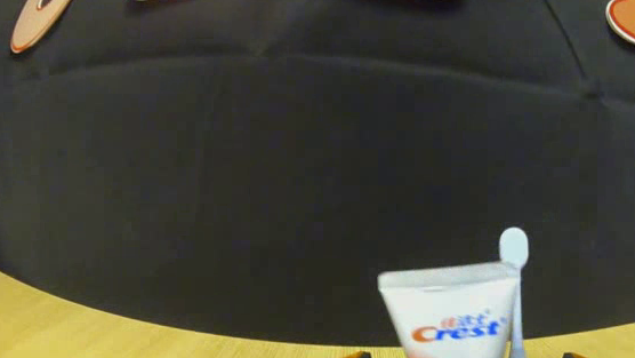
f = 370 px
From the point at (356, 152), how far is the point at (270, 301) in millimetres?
180 mm
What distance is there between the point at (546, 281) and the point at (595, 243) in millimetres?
74 mm
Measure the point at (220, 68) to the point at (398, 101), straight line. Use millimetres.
174 mm
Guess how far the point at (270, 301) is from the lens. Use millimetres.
340 mm
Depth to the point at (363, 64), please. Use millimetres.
314 mm
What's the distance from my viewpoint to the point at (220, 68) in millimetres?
331 mm
